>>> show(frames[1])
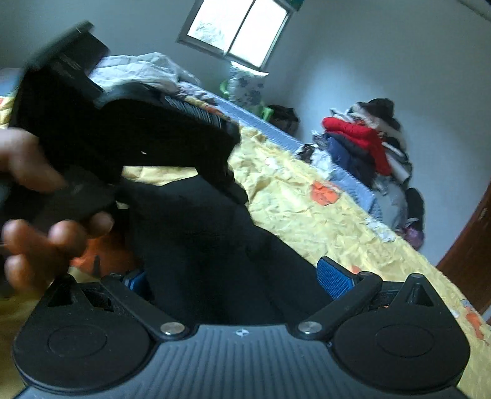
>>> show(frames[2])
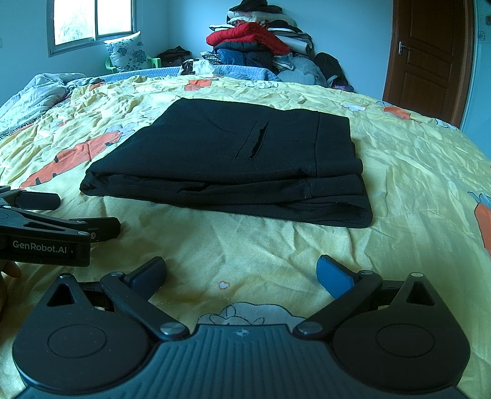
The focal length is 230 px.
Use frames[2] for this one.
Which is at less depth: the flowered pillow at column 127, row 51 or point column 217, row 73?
When the flowered pillow at column 127, row 51 and point column 217, row 73 are compared by distance to the camera, the closer is point column 217, row 73.
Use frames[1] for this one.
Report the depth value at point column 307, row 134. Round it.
The z-distance from the camera to point column 307, row 134 is 2.7 m.
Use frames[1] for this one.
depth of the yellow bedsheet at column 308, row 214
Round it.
The yellow bedsheet at column 308, row 214 appears at a camera distance of 0.4 m.
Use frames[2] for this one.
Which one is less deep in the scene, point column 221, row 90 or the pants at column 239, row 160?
Measured from the camera, the closer of point column 221, row 90 and the pants at column 239, row 160 is the pants at column 239, row 160.
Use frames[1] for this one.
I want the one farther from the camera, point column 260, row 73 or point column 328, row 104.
Of point column 260, row 73 and point column 328, row 104, the camera is farther from point column 328, row 104.
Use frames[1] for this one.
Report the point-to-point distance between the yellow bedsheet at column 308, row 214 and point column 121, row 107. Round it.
The segment joining the yellow bedsheet at column 308, row 214 and point column 121, row 107 has a length of 0.4 m.
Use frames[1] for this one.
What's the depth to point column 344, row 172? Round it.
The z-distance from the camera to point column 344, row 172 is 1.0 m.
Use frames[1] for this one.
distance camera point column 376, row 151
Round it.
The depth of point column 376, row 151 is 1.6 m.
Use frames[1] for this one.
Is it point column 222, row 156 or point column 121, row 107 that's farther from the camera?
Comparing how far point column 222, row 156 and point column 121, row 107 are from the camera, the farther is point column 222, row 156.
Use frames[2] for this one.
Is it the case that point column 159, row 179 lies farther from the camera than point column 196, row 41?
No
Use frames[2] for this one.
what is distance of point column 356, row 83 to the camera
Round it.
The scene depth at point column 356, row 83 is 2.0 m.
